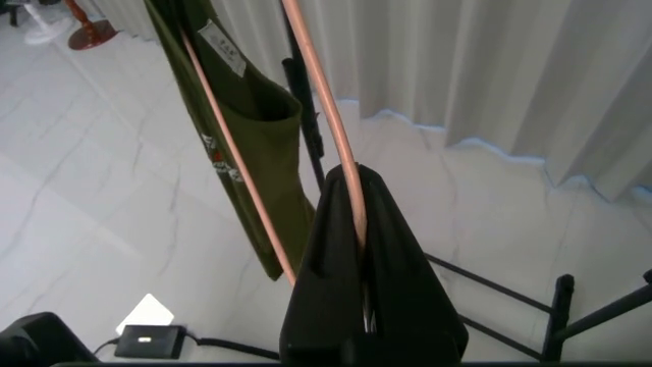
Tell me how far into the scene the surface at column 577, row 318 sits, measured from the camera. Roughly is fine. 1.0 m.
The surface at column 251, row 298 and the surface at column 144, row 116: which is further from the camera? The surface at column 144, row 116.
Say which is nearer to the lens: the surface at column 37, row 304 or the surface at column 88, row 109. The surface at column 37, row 304.
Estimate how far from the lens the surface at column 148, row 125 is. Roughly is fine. 1.8 m.
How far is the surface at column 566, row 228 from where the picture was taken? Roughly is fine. 1.1 m.
